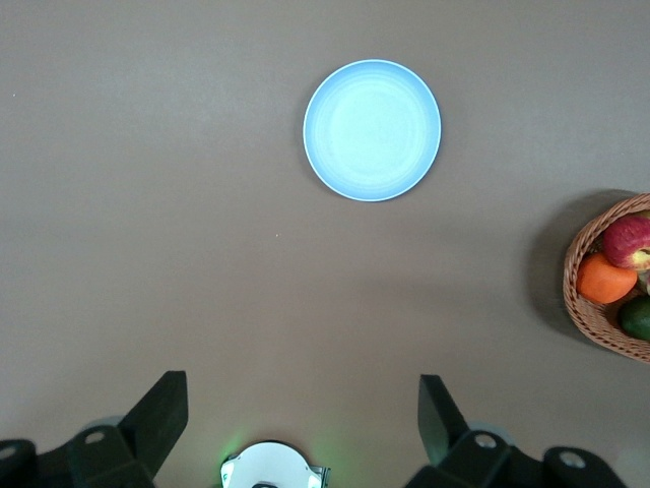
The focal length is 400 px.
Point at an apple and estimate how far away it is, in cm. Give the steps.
Location: (626, 238)
Opposite edges: (626, 216), (626, 267)
Apparent span = 267 - 216 = 51 px
True span: about 7.0 cm
Distance from the camera = focal length * true span / apparent span = 400 * 7.0 / 51 = 54.9 cm
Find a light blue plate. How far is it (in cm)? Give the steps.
Location: (371, 129)
Opposite edges: (371, 59), (371, 200)
Apparent span = 200 - 59 = 141 px
True span: about 19.8 cm
Distance from the camera = focal length * true span / apparent span = 400 * 19.8 / 141 = 56.2 cm
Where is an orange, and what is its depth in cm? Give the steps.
Location: (603, 284)
Opposite edges: (592, 301), (612, 265)
Apparent span = sqrt((612 - 592)^2 + (301 - 265)^2) = 41 px
True span: about 6.0 cm
Distance from the camera = focal length * true span / apparent span = 400 * 6.0 / 41 = 58.5 cm
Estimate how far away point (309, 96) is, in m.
0.58
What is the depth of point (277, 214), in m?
0.63
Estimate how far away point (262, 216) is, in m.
0.63
